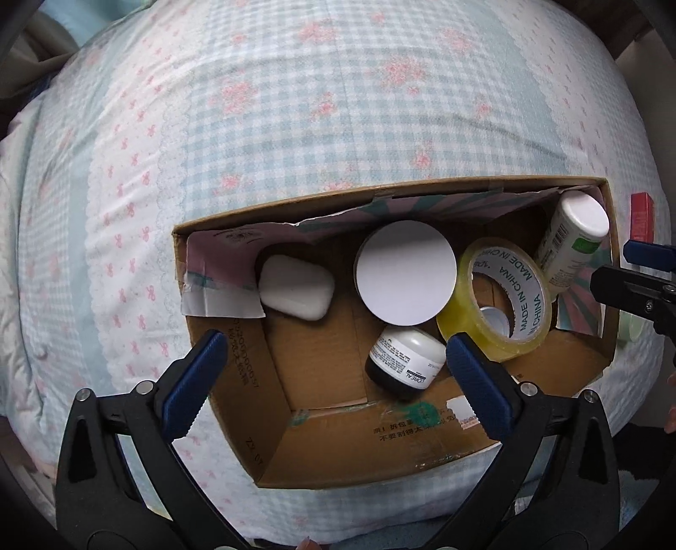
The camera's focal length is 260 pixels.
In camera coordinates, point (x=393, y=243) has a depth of 0.158 m.
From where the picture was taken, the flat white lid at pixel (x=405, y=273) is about 0.159 m away.
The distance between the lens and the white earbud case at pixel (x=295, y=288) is 0.194 m.
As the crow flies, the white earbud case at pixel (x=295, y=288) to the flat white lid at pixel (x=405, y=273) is 0.083 m.
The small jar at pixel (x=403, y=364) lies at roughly 0.162 m from the camera.
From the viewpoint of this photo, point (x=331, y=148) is 0.209 m away.
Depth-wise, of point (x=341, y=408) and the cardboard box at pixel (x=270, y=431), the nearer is the cardboard box at pixel (x=270, y=431).
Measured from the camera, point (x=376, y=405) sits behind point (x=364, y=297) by 0.033 m.
